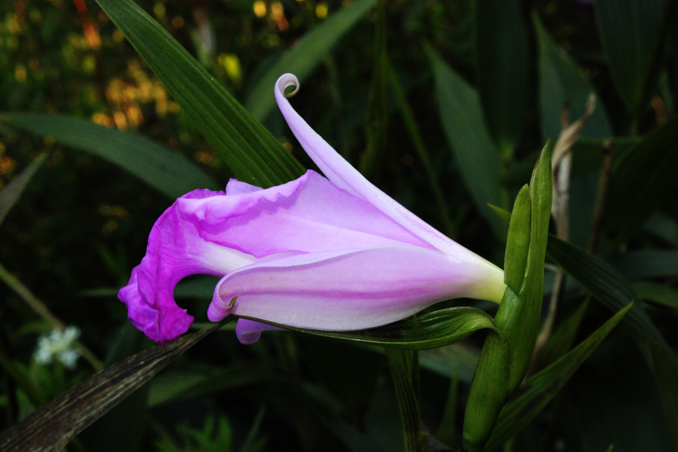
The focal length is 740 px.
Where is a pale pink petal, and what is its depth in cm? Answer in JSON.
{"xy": [352, 287], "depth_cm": 13.3}
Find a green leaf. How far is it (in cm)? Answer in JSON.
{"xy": [414, 329], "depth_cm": 13.7}
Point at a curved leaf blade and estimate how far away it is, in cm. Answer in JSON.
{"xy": [602, 284], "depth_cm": 17.5}
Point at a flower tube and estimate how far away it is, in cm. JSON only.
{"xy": [302, 252], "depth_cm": 13.6}
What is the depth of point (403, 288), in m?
0.136
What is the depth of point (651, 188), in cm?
25.9
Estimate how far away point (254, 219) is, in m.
0.134
